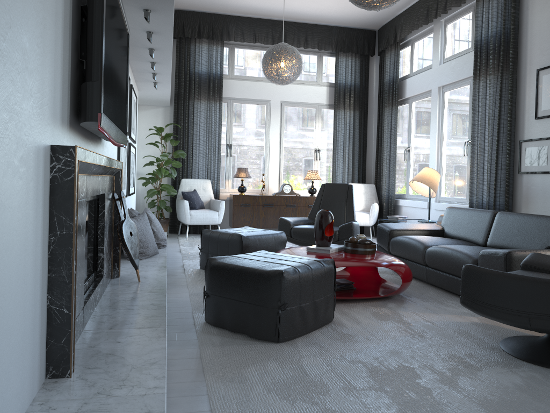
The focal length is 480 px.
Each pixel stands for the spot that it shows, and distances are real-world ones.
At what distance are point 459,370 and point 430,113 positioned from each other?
4797mm

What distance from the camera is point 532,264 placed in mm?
2676

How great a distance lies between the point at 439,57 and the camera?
609 centimetres

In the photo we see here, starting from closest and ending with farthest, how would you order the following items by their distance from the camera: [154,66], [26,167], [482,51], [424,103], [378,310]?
[26,167]
[378,310]
[154,66]
[482,51]
[424,103]

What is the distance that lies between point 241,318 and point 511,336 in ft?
4.86

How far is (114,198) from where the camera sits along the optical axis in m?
3.07

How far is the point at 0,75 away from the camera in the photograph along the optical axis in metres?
1.07

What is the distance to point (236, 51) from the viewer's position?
7.33m

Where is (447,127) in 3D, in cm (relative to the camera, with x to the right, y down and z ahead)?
(216, -75, 596)

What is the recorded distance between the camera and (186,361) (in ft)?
7.02

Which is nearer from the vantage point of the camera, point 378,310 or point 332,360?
point 332,360

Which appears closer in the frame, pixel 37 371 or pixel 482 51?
pixel 37 371

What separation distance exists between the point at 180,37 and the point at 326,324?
18.1ft

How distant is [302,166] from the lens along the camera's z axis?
7.60 metres

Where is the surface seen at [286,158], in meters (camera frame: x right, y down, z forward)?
(0.18, -0.46, 7.54)

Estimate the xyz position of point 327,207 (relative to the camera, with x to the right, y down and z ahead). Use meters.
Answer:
(0.59, 0.23, 5.32)

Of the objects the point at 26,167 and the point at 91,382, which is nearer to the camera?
the point at 26,167

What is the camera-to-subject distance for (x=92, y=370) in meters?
1.63

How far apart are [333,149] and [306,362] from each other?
18.4 feet

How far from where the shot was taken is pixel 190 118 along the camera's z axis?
23.1 ft

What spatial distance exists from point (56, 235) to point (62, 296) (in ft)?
0.66

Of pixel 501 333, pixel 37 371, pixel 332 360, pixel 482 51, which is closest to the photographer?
pixel 37 371

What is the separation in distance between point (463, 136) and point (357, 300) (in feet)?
10.4
